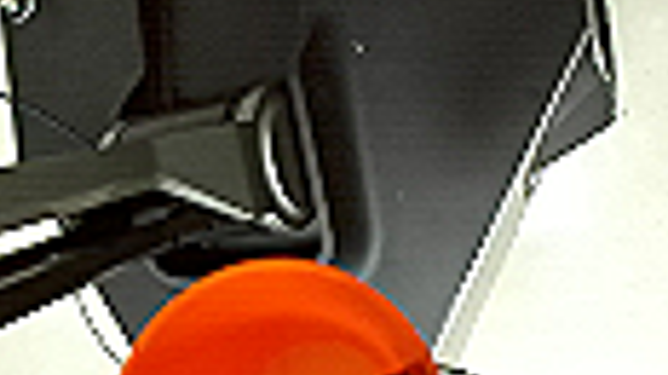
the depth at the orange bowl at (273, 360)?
About 18.6cm.

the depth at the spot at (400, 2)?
About 41.9cm.

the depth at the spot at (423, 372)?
About 13.7cm.

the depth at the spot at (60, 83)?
About 61.5cm.

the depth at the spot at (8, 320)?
About 25.1cm.

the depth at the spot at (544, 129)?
About 38.4cm.

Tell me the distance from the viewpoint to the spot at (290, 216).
About 40.9cm.

